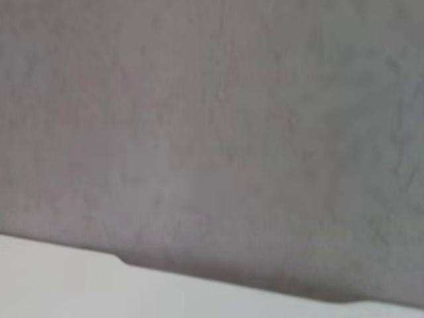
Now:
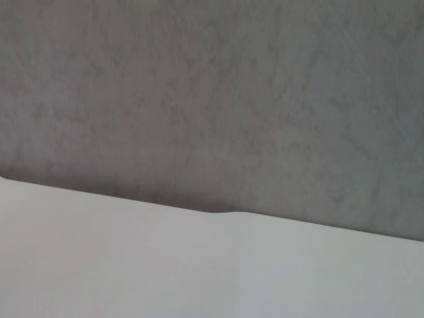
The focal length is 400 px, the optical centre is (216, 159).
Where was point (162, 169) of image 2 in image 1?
[278, 260]
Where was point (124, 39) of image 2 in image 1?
[239, 139]
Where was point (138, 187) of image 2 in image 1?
[253, 277]
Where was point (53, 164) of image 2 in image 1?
[170, 254]
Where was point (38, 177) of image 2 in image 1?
[156, 266]
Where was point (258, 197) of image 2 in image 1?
[383, 290]
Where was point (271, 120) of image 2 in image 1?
[396, 213]
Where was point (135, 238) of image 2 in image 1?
out of view
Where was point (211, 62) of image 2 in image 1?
[328, 158]
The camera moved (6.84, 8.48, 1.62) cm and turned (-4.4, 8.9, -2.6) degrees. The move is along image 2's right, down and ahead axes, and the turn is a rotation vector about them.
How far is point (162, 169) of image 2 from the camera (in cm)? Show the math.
Match in image 1: (278, 260)
Lens distortion: small
Without the rotation = (278, 260) rotated by (4.4, -8.9, 2.6) degrees = (211, 228)
Disparity in y = 228 - 169 = 59 px
Pixels from centre = 228 - 159 = 69 px
Depth = (focal length · move down - pixels from centre · move ahead) / disparity = (400 · 8.48 - 69 · 1.62) / 59 = (3392 - 111.78) / 59 = 3280.22 / 59 = 55.6 cm
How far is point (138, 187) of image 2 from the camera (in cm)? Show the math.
Match in image 1: (253, 277)
Lens distortion: small
Without the rotation = (253, 277) rotated by (4.4, -8.9, 2.6) degrees = (186, 244)
Disparity in y = 244 - 187 = 57 px
Pixels from centre = 244 - 159 = 85 px
Depth = (focal length · move down - pixels from centre · move ahead) / disparity = (400 · 8.48 - 85 · 1.62) / 57 = (3392 - 137.7) / 57 = 3254.3 / 57 = 57.1 cm
